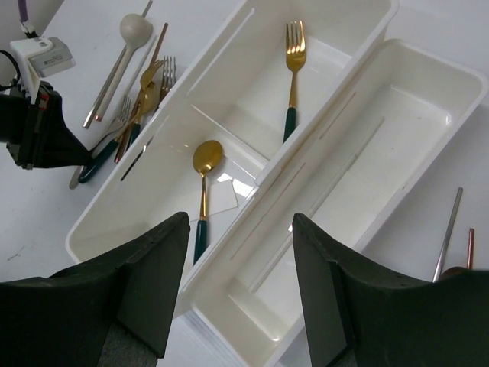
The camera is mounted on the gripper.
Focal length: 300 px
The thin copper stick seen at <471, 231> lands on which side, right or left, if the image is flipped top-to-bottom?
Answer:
Right
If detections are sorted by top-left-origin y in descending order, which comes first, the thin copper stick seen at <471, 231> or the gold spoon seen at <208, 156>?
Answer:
The thin copper stick
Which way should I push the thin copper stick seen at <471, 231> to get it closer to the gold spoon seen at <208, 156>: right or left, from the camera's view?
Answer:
Left
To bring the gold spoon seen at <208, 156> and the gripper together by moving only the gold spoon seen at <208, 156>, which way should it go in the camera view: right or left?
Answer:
Right
